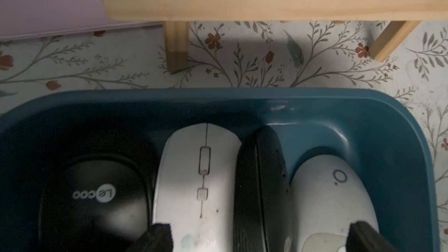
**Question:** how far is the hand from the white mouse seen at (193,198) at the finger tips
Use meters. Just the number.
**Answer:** 0.061

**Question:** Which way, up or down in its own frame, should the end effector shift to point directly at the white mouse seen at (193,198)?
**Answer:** down

